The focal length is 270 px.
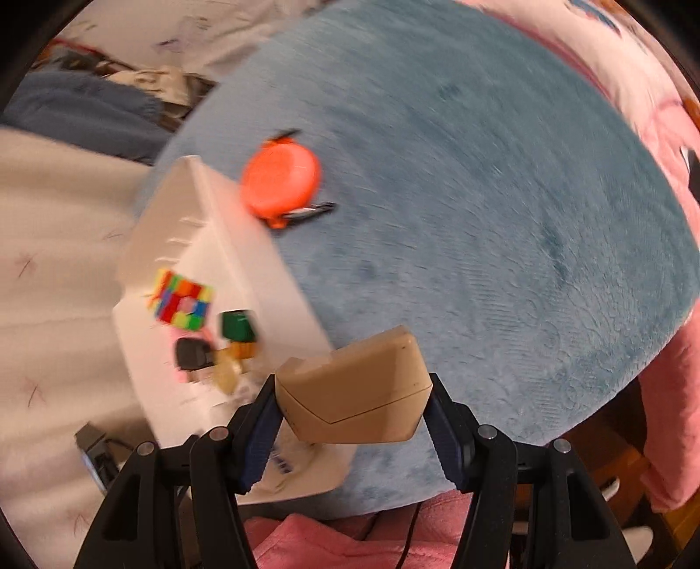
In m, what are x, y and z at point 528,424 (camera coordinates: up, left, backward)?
(-0.101, -0.152, -0.184)

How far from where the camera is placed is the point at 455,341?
20.9cm

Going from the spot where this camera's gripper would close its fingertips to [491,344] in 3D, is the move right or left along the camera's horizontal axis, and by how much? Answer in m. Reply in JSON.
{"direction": "right", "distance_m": 0.110}

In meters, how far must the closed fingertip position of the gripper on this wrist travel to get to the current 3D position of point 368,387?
0.039

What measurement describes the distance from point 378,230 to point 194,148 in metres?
0.356

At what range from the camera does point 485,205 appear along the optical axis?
19.5cm

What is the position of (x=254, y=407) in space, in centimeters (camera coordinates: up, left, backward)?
(-3.4, 3.5, -8.6)

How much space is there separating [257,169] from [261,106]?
0.146 meters

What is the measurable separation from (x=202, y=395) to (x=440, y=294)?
0.965 ft

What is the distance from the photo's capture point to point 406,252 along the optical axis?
0.725 feet

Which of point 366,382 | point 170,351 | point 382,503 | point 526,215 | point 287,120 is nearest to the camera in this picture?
point 366,382

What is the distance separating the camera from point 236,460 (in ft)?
0.206

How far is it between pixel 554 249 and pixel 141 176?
721mm

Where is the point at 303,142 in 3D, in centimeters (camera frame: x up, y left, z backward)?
(18.3, 5.6, -25.3)

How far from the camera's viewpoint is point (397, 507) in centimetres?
24.0

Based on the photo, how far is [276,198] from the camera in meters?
0.230

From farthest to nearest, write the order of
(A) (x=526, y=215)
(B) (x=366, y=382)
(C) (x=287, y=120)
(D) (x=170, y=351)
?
(D) (x=170, y=351) → (C) (x=287, y=120) → (A) (x=526, y=215) → (B) (x=366, y=382)

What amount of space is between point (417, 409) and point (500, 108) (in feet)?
0.899

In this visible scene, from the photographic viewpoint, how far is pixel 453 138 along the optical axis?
0.656 feet

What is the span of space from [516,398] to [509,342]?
49 millimetres

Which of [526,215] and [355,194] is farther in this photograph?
[355,194]

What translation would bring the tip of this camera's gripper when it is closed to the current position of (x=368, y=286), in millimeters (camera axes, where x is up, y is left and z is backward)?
(56, -11, -104)

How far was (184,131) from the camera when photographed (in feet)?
1.132

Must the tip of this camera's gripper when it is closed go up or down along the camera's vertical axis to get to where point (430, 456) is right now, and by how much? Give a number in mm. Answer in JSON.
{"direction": "down", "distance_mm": 97}

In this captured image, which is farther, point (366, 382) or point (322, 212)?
point (322, 212)

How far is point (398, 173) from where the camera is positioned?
220 millimetres

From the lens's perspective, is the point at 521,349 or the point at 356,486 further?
the point at 356,486
